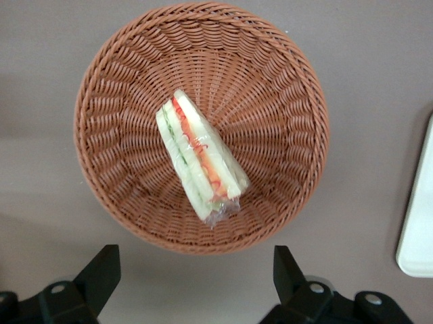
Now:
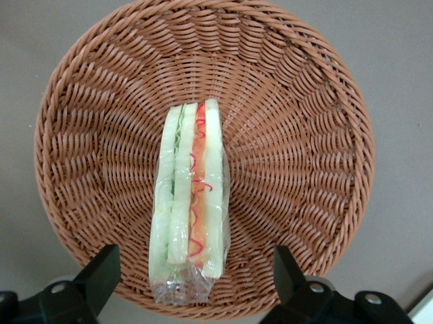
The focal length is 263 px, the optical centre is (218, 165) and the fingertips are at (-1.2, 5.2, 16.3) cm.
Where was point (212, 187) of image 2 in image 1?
[207, 144]
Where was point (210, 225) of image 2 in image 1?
[217, 166]
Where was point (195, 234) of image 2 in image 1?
[211, 178]
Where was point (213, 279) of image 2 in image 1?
[237, 197]
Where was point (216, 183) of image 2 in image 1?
[208, 140]
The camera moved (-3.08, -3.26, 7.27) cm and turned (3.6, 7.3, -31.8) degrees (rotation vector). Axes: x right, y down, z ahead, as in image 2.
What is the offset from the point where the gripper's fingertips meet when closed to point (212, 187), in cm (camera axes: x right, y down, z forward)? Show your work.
Same point in image 1: (207, 144)
Lens distortion: small
Corrected for the turn = (207, 144) rotated by (-3.6, -7.3, 31.8) degrees = (183, 148)
Disparity in y = 148 − 187 = -39 px
Pixels from centre = 148 − 165 = -17 px
Depth = (focal length × move down − pixels from centre × move ahead) ÷ disparity = (263 × (-3.26) − (-17) × 7.27) ÷ (-39) = (-857.38 − (-123.59)) ÷ (-39) = -733.79 ÷ (-39) = 18.8 cm
Right of the camera = (x − centre x) × depth ÷ focal length = (212 − 218) × 18.8 ÷ 263 = -0.4 cm
Down from the camera = (y − centre y) × depth ÷ focal length = (187 − 165) × 18.8 ÷ 263 = 1.6 cm
Offset = (right, down, depth) − fingertips = (-0.4, 1.6, 18.8) − (-1.2, 5.2, 16.3) = (0.8, -3.6, 2.5) cm
Between the fingers? no
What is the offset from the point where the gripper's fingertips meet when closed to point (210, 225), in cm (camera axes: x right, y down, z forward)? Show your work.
Same point in image 1: (217, 166)
Lens distortion: small
Corrected for the turn = (217, 166) rotated by (-3.6, -7.3, 31.8) degrees = (180, 172)
Disparity in y = 172 − 225 = -53 px
Pixels from centre = 172 − 165 = 7 px
Depth = (focal length × move down − pixels from centre × move ahead) ÷ disparity = (263 × (-3.26) − 7 × 7.27) ÷ (-53) = (-857.38 − 50.89) ÷ (-53) = -908.27 ÷ (-53) = 17.1 cm
Right of the camera = (x − centre x) × depth ÷ focal length = (210 − 218) × 17.1 ÷ 263 = -0.5 cm
Down from the camera = (y − centre y) × depth ÷ focal length = (225 − 165) × 17.1 ÷ 263 = 3.9 cm
Offset = (right, down, depth) − fingertips = (-0.5, 3.9, 17.1) − (-1.2, 5.2, 16.3) = (0.7, -1.3, 0.8) cm
Between the fingers? maybe
